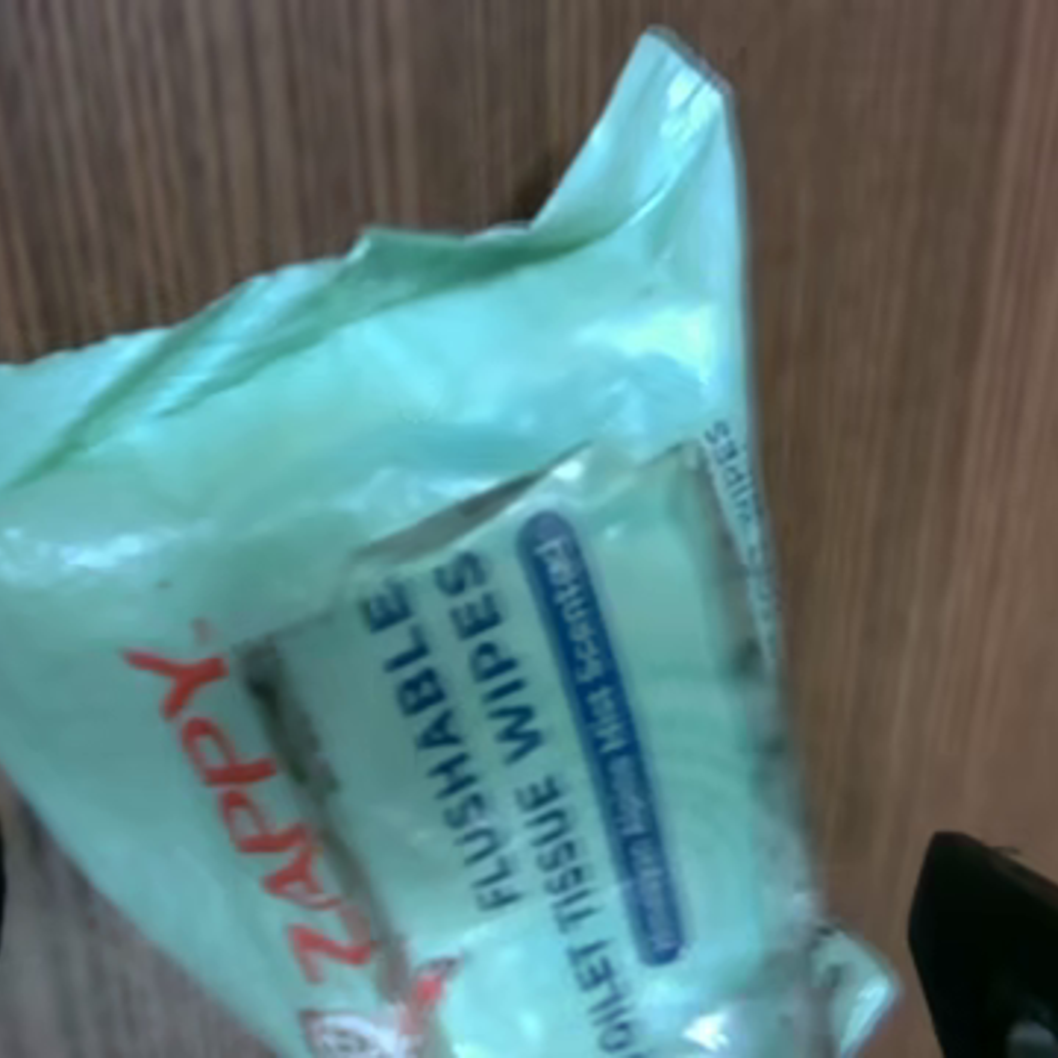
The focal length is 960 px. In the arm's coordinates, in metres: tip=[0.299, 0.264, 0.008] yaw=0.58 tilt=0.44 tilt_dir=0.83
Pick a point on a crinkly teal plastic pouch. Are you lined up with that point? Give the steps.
Crinkly teal plastic pouch: pixel (304, 559)
Going straight down, the gripper lands at: (377, 762)
Gap right in the picture: about -0.015 m
Gap up in the picture: about 0.036 m
Picture right, in the arm's axes = (cos(yaw), sin(yaw)) = (cos(0.58), sin(0.58)) = (0.836, 0.548)
Picture up, in the arm's axes = (-sin(yaw), cos(yaw)) = (-0.548, 0.836)
Move = gap right * picture right + gap up * picture up = -0.015 * (0.836, 0.548) + 0.036 * (-0.548, 0.836) = (-0.032, 0.022) m
Target = tip + move = (0.299, 0.264) + (-0.032, 0.022) = (0.267, 0.286) m
Length of the move = sqrt((-0.032)^2 + 0.022^2) = 0.039 m
Lined up (within 0.02 m)? 0.039 >= 0.02, so no
